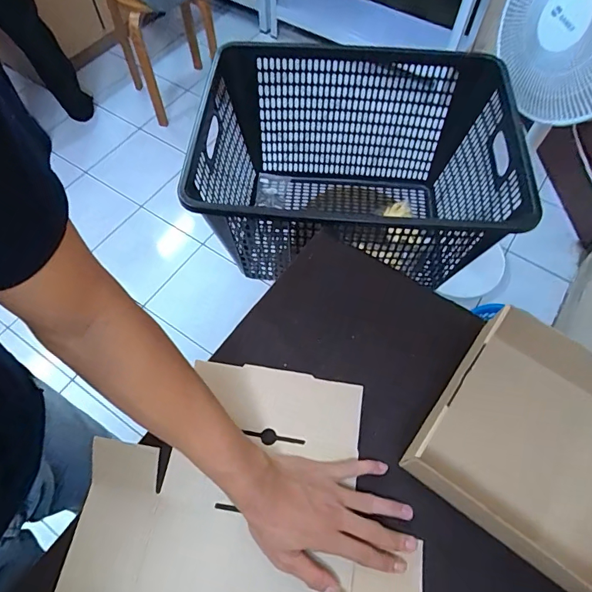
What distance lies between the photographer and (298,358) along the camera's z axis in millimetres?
512

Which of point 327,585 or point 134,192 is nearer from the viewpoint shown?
point 327,585

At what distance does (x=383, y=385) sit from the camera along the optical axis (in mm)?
498

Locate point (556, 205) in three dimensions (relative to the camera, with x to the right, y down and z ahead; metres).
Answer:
(1.020, -0.353, 1.660)

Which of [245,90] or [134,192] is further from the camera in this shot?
[134,192]

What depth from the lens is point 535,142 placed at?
3.221ft

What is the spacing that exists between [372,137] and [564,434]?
0.760 meters

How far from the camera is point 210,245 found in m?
1.555

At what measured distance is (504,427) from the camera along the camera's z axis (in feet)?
1.677

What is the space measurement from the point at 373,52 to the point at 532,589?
0.878 meters

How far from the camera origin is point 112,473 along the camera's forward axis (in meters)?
0.451

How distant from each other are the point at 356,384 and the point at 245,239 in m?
0.365

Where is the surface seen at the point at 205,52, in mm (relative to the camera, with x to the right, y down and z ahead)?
(-438, -1174, 2043)

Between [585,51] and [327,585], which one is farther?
[585,51]

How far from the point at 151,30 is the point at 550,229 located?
6.755 ft

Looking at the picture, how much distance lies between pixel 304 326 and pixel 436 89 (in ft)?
2.091

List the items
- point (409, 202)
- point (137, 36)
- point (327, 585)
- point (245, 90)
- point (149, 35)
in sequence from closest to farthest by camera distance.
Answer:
1. point (327, 585)
2. point (245, 90)
3. point (409, 202)
4. point (137, 36)
5. point (149, 35)

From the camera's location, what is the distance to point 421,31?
1.862 metres

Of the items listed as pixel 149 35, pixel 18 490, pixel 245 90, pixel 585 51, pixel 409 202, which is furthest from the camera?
pixel 149 35

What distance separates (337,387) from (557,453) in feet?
0.856

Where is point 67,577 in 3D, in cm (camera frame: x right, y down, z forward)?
(-22.4, 27.5, 41.5)

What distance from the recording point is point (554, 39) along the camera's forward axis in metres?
0.793

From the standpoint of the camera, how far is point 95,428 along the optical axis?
66.4 centimetres
